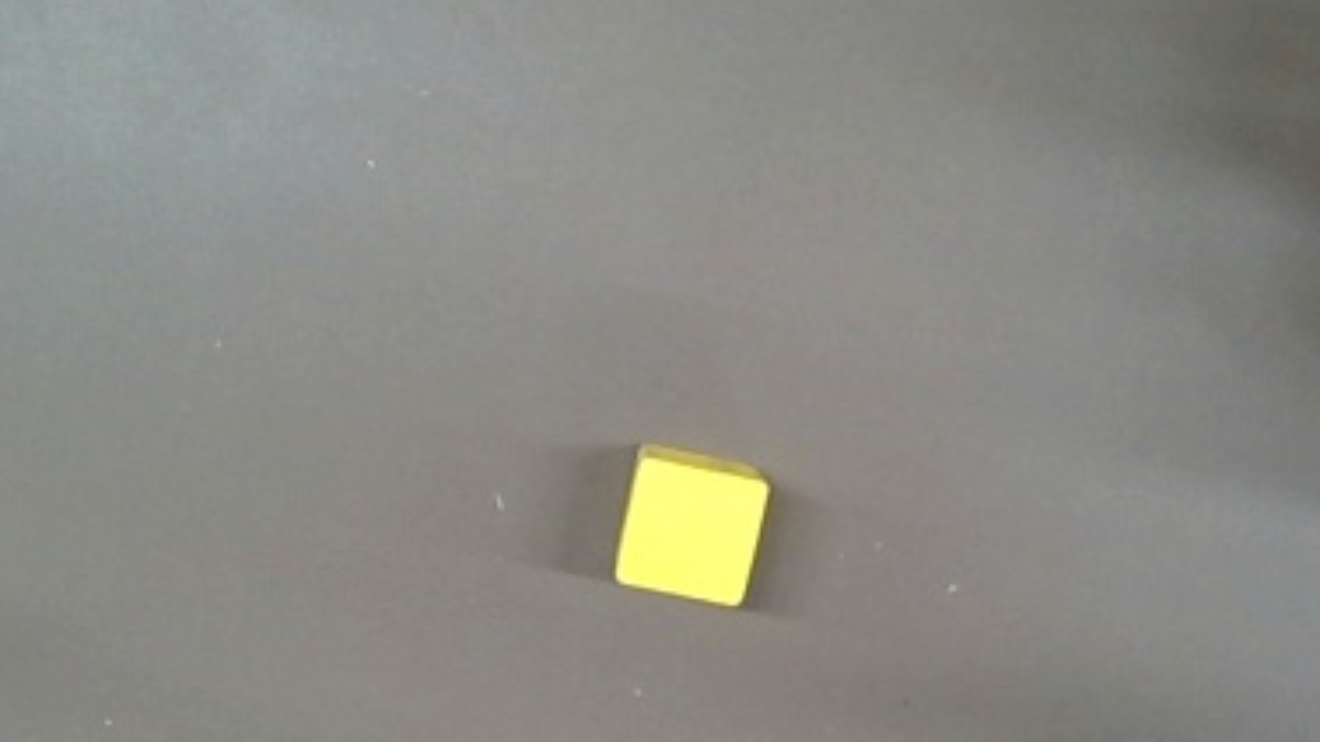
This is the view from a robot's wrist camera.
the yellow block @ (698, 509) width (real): 51 mm
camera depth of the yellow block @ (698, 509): 515 mm
